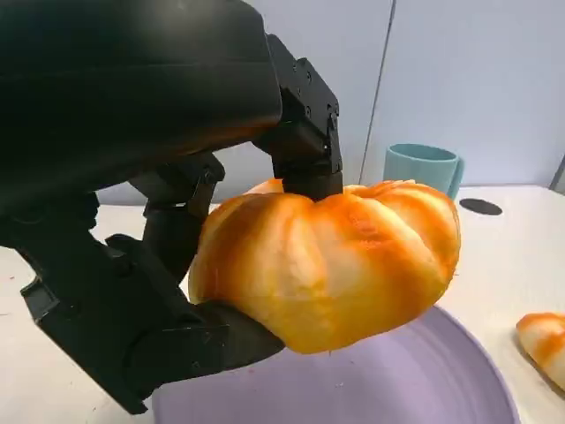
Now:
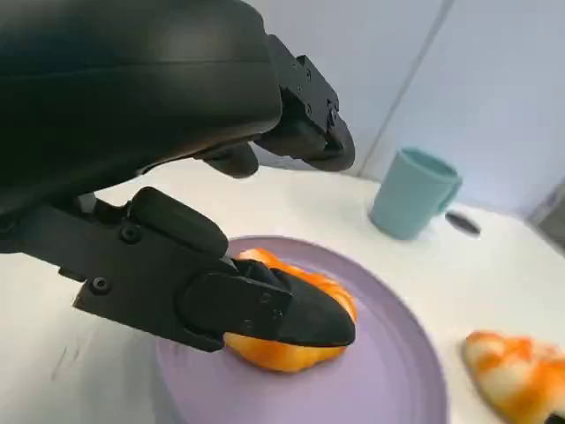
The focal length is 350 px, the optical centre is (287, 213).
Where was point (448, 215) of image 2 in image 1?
[462, 201]
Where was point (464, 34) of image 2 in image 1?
[423, 19]
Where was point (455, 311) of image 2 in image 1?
[497, 298]
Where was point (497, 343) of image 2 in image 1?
[553, 322]
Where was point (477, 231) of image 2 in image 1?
[498, 211]
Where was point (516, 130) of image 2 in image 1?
[507, 99]
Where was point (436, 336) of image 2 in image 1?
[481, 330]
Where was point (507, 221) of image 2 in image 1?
[528, 194]
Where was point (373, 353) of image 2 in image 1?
[412, 365]
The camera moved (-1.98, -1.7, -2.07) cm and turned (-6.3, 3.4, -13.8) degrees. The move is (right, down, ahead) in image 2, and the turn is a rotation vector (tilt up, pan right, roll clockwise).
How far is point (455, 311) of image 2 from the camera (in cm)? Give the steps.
Same point in image 1: (497, 298)
Lens distortion: small
With the camera's turn undone = (497, 298) rotated by (6.3, -3.4, 13.8) degrees = (445, 299)
Disparity in y = 299 - 311 = -12 px
Pixels from centre = 299 - 213 = 86 px
Depth = (focal length * move down - pixels from centre * move ahead) / disparity = (350 * (-1.7) - 86 * (-2.07)) / (-12) = (-595 - (-178.02)) / (-12) = -416.98 / (-12) = 34.7 cm
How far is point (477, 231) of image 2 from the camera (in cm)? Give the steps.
Same point in image 1: (498, 211)
Lens distortion: small
With the camera's turn undone = (498, 211) rotated by (6.3, -3.4, 13.8) degrees = (470, 220)
Disparity in y = 220 - 231 = -11 px
Pixels from centre = 220 - 213 = 7 px
Depth = (focal length * move down - pixels from centre * move ahead) / disparity = (350 * (-1.7) - 7 * (-2.07)) / (-11) = (-595 - (-14.49)) / (-11) = -580.51 / (-11) = 52.8 cm
